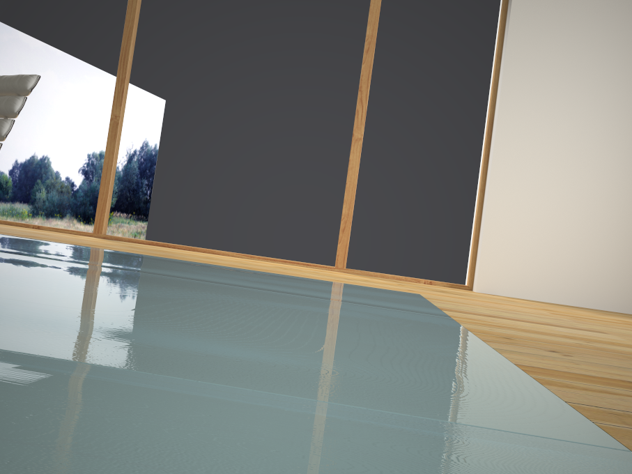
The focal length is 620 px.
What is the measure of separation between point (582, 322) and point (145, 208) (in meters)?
3.18

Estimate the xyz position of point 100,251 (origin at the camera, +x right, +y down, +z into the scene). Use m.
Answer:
(-1.13, 0.07, 3.21)

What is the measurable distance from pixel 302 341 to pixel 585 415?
54 centimetres

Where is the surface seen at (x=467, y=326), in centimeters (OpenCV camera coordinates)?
(49, 29, 203)

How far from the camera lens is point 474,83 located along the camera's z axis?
4.58m

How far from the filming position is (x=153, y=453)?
559 mm

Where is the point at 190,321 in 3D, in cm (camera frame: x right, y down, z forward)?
(-27, 18, 133)

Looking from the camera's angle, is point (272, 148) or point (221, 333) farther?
point (272, 148)

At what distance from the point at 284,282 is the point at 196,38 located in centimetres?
270

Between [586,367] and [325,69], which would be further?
[325,69]

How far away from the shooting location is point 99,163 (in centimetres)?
475

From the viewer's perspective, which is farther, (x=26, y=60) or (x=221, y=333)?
(x=26, y=60)

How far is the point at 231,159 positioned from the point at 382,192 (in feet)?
3.84

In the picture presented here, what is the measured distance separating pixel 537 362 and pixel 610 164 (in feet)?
11.2

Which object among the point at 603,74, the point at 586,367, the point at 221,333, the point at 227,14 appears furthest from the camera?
the point at 227,14

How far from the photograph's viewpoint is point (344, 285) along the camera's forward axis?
3.19 m

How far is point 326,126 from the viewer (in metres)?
4.65

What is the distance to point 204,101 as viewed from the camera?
4.71m

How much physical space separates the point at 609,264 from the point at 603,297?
236mm

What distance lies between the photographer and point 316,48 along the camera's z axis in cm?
466

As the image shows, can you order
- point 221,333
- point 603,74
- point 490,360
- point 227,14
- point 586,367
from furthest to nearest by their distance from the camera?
point 227,14, point 603,74, point 586,367, point 490,360, point 221,333

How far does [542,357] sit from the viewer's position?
5.05 ft

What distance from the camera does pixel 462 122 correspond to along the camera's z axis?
4586mm
